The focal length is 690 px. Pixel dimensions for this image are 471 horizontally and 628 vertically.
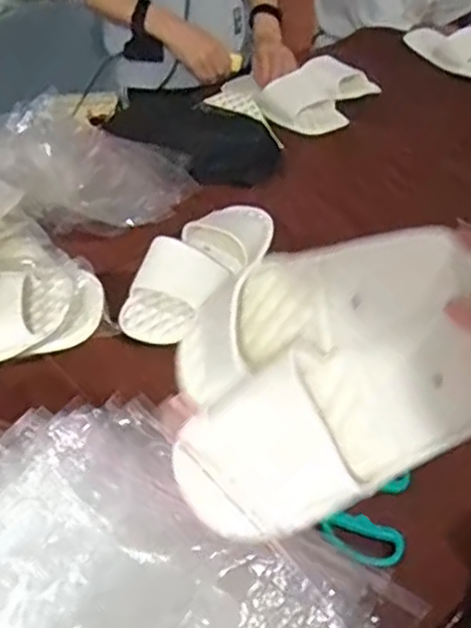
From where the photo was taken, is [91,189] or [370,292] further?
[91,189]

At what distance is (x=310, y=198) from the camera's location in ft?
3.62

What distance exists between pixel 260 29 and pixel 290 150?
14.47 inches

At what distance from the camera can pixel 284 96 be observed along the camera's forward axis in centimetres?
122.8

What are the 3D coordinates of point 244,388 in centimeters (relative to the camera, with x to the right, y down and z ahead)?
(0.7, 5.7, 52.5)

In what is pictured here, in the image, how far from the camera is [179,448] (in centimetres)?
54.2

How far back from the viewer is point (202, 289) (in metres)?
0.83

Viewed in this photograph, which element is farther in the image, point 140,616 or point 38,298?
point 38,298

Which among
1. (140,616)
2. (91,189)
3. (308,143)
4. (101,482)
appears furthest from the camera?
(308,143)

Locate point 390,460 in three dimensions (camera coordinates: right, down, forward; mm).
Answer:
(110, 104, 484)

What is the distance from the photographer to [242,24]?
1.40 meters

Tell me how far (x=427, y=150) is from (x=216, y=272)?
1.674ft

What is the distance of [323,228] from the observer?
105.9 cm

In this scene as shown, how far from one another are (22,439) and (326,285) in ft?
0.93

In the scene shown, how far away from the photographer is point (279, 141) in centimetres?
119.7

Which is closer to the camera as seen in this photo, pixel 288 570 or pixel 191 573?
pixel 288 570

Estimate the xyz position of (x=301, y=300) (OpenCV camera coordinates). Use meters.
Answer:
(0.053, -0.010, 0.558)

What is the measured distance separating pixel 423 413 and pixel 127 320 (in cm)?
43.2

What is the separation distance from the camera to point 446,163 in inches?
44.79

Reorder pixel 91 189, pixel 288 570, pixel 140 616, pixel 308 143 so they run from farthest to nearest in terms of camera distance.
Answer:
1. pixel 308 143
2. pixel 91 189
3. pixel 140 616
4. pixel 288 570

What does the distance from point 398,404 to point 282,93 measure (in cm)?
85.7

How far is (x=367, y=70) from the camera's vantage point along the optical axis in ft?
4.55

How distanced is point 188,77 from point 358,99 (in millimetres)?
314
